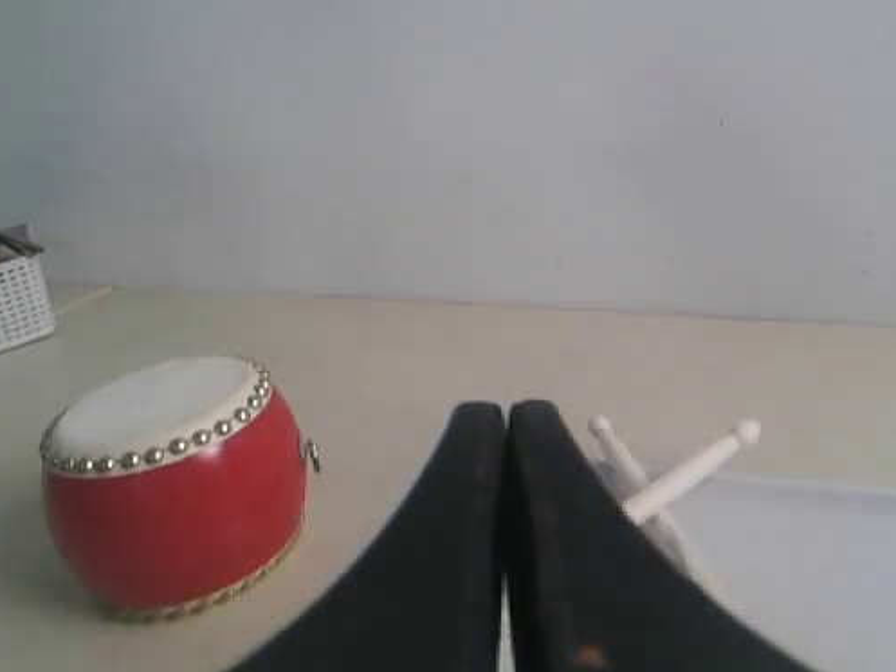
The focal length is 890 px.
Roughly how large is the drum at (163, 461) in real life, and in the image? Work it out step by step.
Actual size ≈ 13.7 cm
Opposite edges: (114, 381), (242, 588)
Size in pixels = sqrt((242 - 114)^2 + (588 - 381)^2) = 243 px
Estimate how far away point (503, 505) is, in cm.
9.7
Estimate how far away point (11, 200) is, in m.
1.084
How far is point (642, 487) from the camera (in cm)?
48.8
